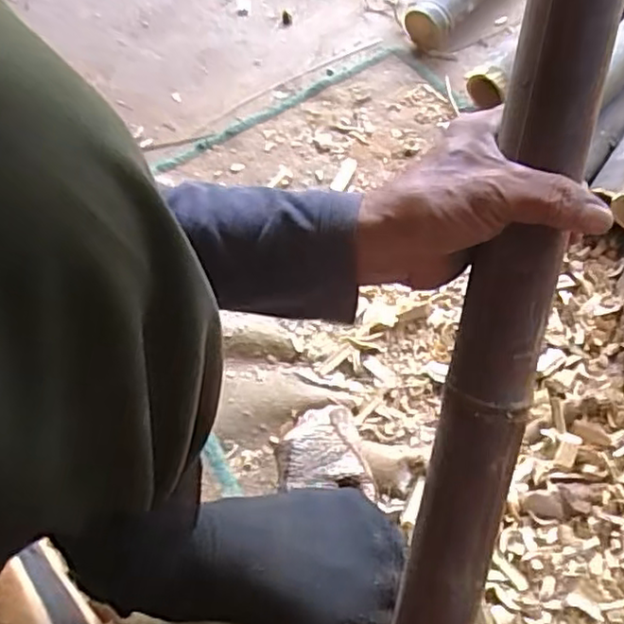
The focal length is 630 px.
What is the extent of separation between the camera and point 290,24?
0.871m

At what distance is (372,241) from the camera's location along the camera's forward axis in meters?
0.341

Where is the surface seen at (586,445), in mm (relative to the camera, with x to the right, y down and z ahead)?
(248, 121, 553)

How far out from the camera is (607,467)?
1.785ft

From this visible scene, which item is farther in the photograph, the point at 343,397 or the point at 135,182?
the point at 343,397

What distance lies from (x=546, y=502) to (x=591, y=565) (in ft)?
0.197

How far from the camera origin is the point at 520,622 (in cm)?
51.2

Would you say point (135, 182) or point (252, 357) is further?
point (252, 357)

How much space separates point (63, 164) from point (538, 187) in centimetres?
23.1

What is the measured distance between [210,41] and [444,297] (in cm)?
50.4

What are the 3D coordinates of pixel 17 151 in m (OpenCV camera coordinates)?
(-0.066, -0.038, 0.158)

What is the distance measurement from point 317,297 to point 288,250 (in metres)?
0.040

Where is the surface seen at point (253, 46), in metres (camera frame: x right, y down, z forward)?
(-0.078, -0.367, 0.867)

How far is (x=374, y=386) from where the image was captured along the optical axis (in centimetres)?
62.2

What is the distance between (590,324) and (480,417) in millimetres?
313

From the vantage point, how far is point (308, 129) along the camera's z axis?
77.9 cm

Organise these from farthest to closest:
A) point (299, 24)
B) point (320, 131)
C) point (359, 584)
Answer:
1. point (299, 24)
2. point (320, 131)
3. point (359, 584)

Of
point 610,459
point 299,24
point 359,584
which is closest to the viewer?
point 359,584

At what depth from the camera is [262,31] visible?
88.2 cm

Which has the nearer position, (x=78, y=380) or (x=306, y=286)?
(x=78, y=380)

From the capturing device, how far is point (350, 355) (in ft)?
2.096

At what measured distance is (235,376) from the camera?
2.150ft

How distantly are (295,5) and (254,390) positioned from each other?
566 millimetres
